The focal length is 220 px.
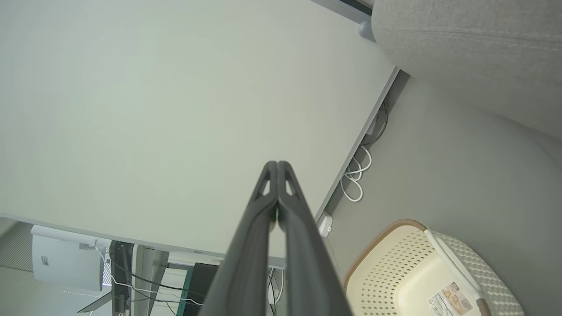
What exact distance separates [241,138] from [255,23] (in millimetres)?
324

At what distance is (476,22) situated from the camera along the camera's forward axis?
0.567 feet

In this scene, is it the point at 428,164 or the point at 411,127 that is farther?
the point at 411,127

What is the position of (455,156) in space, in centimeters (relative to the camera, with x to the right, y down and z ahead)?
(41.2, 0.2, 48.9)

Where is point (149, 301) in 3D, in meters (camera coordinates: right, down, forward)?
(-0.696, 0.778, 1.116)

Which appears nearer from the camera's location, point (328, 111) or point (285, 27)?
point (285, 27)

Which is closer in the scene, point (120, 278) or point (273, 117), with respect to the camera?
point (273, 117)

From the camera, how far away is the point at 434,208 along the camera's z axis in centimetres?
50.5

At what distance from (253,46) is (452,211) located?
0.628 meters

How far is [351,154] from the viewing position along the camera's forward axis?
0.767 meters

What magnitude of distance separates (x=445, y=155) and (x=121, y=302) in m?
1.486

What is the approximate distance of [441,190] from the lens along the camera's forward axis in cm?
50.2

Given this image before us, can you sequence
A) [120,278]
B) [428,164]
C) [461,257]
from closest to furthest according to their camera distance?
[461,257] → [428,164] → [120,278]

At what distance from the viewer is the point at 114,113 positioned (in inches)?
23.85

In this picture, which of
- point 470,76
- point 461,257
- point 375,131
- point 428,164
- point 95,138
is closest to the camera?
point 470,76

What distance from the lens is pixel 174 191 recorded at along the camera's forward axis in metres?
0.745

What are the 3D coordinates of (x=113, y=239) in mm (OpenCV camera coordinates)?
(-640, 323, 808)

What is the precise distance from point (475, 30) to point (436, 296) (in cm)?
51.2

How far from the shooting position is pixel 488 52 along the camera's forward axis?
173 millimetres

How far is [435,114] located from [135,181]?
3.056ft

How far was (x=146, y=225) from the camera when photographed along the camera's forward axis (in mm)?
794

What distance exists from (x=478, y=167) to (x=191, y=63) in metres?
0.724

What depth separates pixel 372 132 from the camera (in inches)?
31.19
